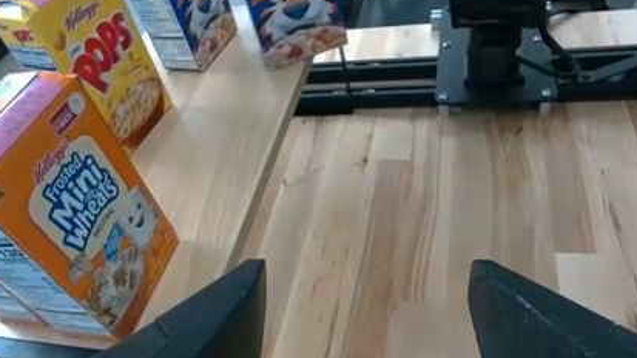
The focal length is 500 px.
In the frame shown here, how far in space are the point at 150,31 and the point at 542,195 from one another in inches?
14.99

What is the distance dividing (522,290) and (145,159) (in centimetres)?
33.5

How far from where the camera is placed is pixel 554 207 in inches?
17.68

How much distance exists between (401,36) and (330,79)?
0.454ft

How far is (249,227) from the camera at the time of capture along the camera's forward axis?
317mm

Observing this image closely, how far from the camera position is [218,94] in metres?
0.42

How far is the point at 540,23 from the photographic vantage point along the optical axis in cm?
49.2

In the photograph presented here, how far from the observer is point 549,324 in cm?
7.3

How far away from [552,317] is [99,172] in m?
0.22

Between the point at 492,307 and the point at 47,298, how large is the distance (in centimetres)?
22.0

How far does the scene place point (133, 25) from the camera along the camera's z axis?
1.212 ft

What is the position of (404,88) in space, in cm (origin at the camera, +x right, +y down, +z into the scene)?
(10.3, -10.7, 59.5)

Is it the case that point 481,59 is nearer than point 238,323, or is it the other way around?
point 238,323

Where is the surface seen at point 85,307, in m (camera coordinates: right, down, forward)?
(-0.111, 0.062, 0.237)

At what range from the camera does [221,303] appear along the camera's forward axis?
81 mm

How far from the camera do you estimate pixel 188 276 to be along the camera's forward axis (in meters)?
0.29

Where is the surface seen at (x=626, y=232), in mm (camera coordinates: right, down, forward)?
(262, 45, 415)

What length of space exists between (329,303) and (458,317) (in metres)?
0.11

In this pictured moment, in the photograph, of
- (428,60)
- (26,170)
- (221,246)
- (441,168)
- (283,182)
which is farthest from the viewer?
(428,60)

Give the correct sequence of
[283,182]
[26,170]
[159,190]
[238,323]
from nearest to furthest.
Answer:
[238,323], [26,170], [159,190], [283,182]

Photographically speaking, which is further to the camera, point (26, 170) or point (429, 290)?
point (429, 290)

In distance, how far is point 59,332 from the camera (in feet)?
0.90

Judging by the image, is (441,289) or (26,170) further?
(441,289)
